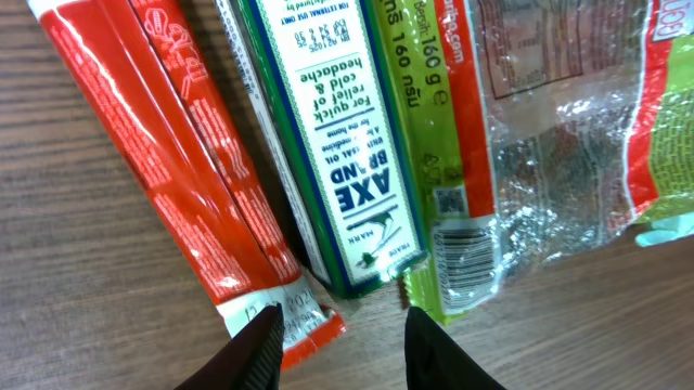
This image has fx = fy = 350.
lateral gap from the gripper to the long red stick packet at x=145, y=103	4.8 centimetres left
forward gap from fingertips along the gripper's pointing direction to the long red stick packet at x=145, y=103	1.3 centimetres
